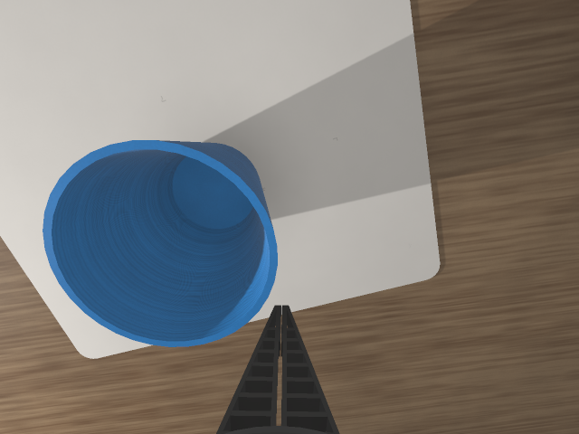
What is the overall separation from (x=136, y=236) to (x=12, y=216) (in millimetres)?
118

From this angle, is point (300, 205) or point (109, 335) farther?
point (109, 335)

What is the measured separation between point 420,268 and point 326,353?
0.344 feet

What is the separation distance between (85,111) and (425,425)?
0.374m

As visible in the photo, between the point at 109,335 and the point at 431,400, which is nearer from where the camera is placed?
the point at 109,335

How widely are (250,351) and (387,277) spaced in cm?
12.7

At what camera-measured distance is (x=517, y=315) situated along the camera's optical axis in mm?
245

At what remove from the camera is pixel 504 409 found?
0.282 meters

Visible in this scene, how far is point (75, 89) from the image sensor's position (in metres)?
0.179

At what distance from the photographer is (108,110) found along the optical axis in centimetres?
18.4

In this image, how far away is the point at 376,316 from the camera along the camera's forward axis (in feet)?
0.798

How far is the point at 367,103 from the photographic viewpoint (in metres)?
0.185

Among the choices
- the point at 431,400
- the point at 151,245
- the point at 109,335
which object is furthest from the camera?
the point at 431,400

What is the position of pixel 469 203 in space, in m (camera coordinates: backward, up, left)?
(-0.211, 0.009, -0.124)

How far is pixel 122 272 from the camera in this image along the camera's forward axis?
14.2cm

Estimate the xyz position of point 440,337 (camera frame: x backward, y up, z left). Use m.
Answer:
(-0.252, -0.099, -0.123)

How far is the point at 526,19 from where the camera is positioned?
172 millimetres
